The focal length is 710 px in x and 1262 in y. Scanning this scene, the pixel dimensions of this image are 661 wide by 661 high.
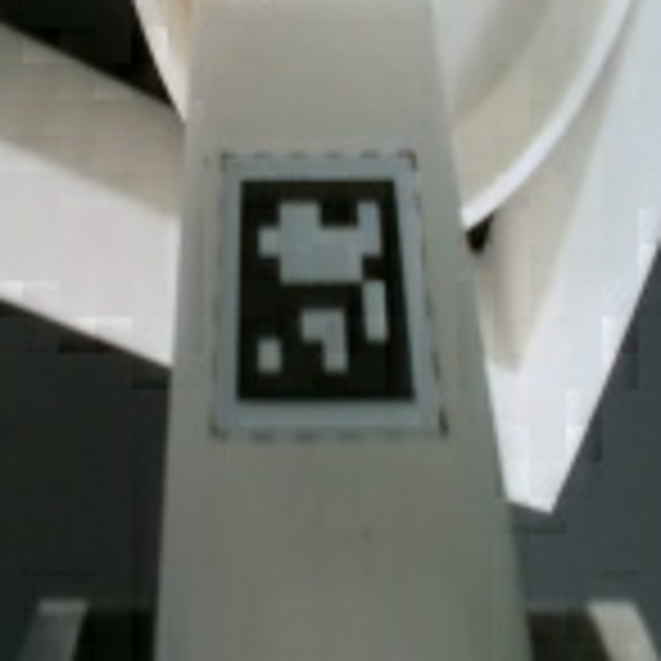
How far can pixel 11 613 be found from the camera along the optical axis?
0.206 m

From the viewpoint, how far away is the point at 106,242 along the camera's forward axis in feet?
0.459

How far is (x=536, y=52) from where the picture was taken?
15.2 cm

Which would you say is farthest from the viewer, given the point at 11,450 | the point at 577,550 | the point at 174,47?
the point at 577,550

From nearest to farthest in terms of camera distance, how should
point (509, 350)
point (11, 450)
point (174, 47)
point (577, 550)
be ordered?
point (174, 47) → point (509, 350) → point (11, 450) → point (577, 550)

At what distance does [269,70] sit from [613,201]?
0.094 meters

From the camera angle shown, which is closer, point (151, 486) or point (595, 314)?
point (595, 314)

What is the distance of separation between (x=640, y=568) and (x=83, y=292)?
171mm

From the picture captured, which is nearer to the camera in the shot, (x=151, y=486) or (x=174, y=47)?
(x=174, y=47)

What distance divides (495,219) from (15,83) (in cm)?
11.5

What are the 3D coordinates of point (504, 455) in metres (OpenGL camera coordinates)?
(0.041, -0.016, -0.173)

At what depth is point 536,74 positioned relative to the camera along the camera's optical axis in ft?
0.496

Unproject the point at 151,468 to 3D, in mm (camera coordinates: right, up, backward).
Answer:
(-49, -22, -196)

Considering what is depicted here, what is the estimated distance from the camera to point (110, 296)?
5.64 inches

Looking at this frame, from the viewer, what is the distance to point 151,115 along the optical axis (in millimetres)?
156

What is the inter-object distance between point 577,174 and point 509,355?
2.7cm

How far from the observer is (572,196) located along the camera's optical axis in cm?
15.6

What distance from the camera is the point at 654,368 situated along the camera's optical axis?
20.3cm

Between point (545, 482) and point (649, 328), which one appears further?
point (649, 328)

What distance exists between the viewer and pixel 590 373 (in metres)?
0.169

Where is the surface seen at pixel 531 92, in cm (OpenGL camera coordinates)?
(4.2, 2.8, -15.2)
